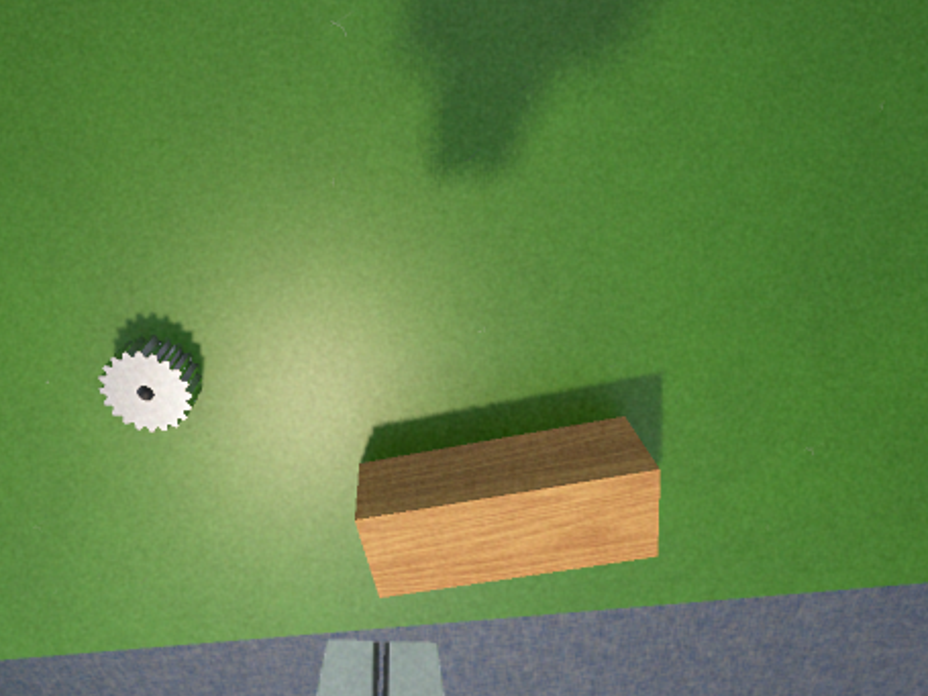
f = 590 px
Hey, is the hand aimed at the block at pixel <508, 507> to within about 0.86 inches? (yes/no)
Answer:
no
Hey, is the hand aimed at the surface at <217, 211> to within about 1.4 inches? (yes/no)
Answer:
no
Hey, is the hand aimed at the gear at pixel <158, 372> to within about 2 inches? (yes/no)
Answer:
no
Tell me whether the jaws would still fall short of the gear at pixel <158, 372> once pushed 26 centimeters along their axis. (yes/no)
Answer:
no
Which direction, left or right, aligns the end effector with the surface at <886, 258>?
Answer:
right
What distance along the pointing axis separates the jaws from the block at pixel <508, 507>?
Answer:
9.4 centimeters
